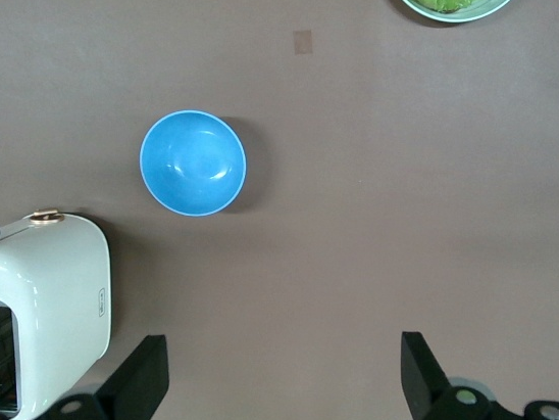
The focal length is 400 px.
- For the gripper to line up with the blue bowl at 193,161, what vertical move in the end effector's frame is needed (centimeters)?
- Approximately 6.9 cm up.
- How much further along its pointing direction must the tool tip go to reach the level of the blue bowl at 193,161 (centimeters)?
- The blue bowl at 193,161: 38.9 cm.
- Is the toaster right of the gripper or left of it?
- Confirmed: left.
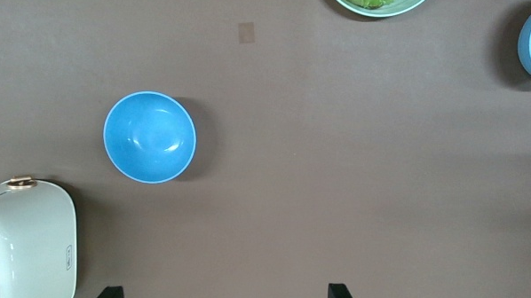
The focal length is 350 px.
- For the gripper to line up with the blue bowl at 149,133, what vertical move in the end effector's frame is needed (centimeters)?
- Approximately 7.3 cm up.
- How much further along its pointing direction must the tool tip go to reach the level of the blue bowl at 149,133 (centimeters)?
- The blue bowl at 149,133: 38.8 cm.
- Is the blue bowl at 149,133 right of the gripper or left of it?
- Confirmed: left.
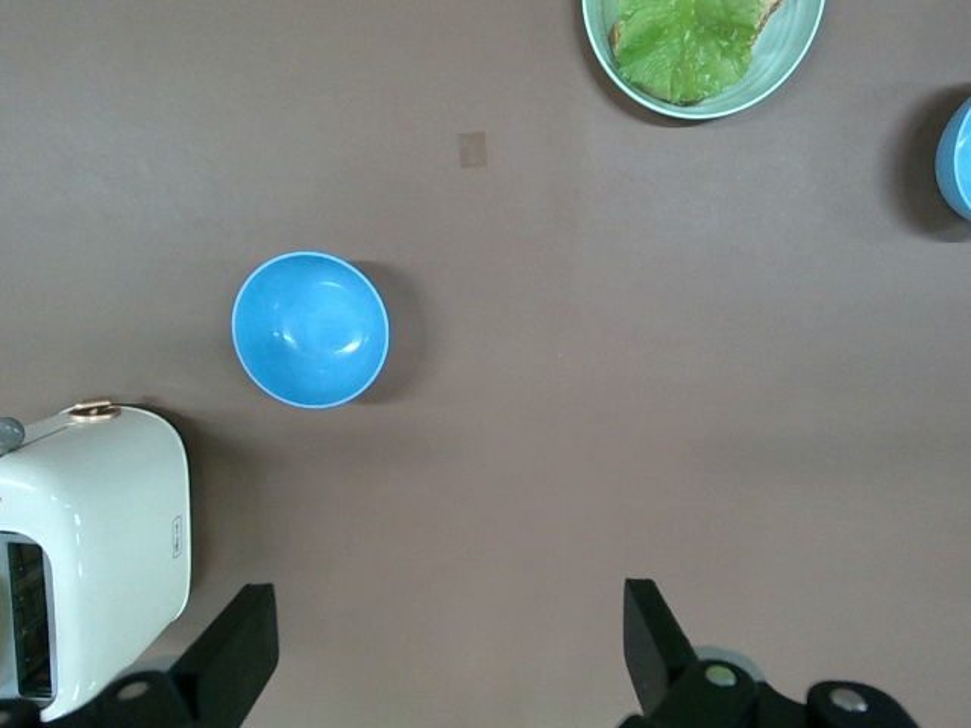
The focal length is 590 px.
- For the gripper to line up with the blue bowl at 311,332, what vertical move in the end effector's frame is needed (centimeters)?
- Approximately 6.3 cm up.
- How much further along its pointing direction must the tool tip go to reach the level of the toaster (centimeters)?
- The toaster: 27.4 cm.
- Is the blue bowl at 311,332 right of the gripper or left of it?
- Confirmed: left.
